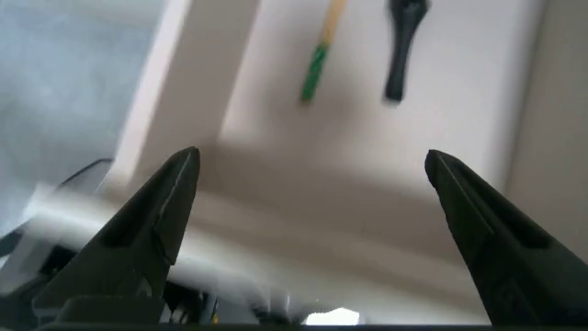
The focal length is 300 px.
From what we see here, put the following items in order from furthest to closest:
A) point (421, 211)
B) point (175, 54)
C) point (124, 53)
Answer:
point (124, 53) → point (421, 211) → point (175, 54)

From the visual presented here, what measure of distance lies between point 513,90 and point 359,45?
18.8cm

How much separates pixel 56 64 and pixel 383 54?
0.96 meters

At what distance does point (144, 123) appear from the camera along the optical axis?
0.776 feet

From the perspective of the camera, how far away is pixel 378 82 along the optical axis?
36.7 cm

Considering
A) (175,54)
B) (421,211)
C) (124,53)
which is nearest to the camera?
(175,54)

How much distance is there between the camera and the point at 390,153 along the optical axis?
1.173 feet

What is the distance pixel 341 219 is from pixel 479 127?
0.646 feet

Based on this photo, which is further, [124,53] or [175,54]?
[124,53]

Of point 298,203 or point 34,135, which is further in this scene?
point 34,135

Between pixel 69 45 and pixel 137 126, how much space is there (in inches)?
35.53

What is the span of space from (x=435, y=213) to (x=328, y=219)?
123 millimetres

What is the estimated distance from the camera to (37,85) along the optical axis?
0.87 m

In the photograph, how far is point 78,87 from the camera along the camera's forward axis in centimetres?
85.2

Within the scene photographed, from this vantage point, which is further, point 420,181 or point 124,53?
point 124,53

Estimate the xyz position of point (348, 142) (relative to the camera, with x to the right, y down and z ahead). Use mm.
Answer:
(68, -26, 363)

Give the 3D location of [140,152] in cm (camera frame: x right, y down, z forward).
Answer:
(-12.1, -1.0, 23.5)

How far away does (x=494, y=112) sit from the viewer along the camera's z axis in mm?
350

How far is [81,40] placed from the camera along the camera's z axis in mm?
878

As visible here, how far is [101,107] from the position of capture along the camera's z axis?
83.7cm

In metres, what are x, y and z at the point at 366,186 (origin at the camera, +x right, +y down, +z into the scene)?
(0.087, 0.025, 0.355)

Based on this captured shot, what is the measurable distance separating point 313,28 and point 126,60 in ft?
2.31

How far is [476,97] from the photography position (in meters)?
0.35
